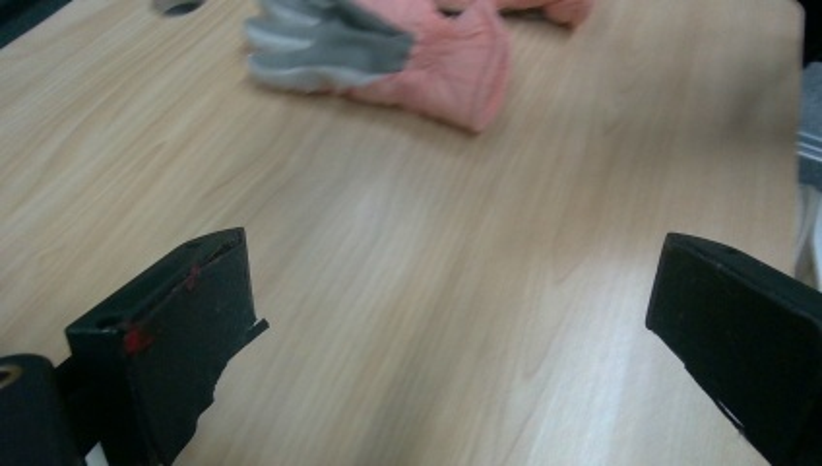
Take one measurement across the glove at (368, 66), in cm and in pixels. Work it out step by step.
True span ≈ 18.8 cm
Opposite edges: (251, 66), (508, 66)
Span in pixels = 508 - 251 = 257 px
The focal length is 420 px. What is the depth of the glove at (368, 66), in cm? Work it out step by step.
Distance = focal length × true span / span in pixels = 420 × 18.8 / 257 = 30.7 cm
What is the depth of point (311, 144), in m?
0.297
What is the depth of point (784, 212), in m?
0.269
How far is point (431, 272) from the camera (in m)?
0.249
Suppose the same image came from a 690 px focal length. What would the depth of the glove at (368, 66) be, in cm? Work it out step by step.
Distance = focal length × true span / span in pixels = 690 × 18.8 / 257 = 50.5 cm
